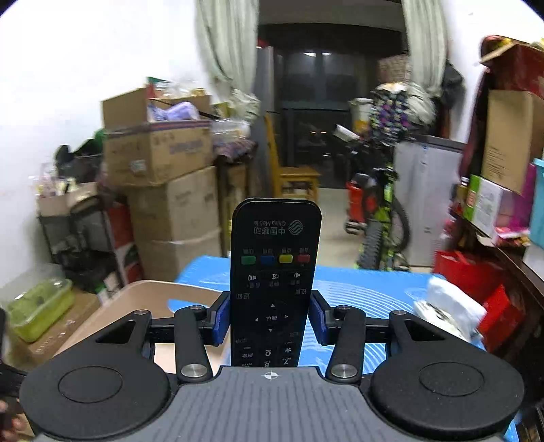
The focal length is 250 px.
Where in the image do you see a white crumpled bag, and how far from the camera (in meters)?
(448, 309), 0.348 meters

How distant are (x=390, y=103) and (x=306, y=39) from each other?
5.467 feet

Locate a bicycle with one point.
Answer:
(380, 217)

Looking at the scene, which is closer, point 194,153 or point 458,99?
point 194,153

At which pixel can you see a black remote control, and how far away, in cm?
(275, 258), 12.1 cm

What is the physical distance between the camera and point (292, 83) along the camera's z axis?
107.64 inches

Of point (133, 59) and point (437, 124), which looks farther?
point (437, 124)

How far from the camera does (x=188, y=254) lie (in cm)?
112.0

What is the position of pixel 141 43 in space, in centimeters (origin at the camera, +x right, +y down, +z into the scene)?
(-92.7, -141.0, 122.5)

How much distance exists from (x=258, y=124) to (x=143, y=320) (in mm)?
2115

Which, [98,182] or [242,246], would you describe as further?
[98,182]

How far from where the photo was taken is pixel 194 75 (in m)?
1.611

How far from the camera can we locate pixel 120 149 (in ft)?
2.628

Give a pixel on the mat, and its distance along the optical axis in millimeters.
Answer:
(357,289), 550 millimeters

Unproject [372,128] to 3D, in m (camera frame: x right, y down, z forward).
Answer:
(0.853, -0.942, 1.868)

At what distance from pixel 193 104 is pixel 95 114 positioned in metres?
0.629

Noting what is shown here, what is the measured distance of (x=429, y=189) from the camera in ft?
4.146

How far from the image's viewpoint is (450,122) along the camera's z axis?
158.0cm

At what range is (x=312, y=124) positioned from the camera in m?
2.955

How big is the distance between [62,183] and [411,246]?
191.7 cm

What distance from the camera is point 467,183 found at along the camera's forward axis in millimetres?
976
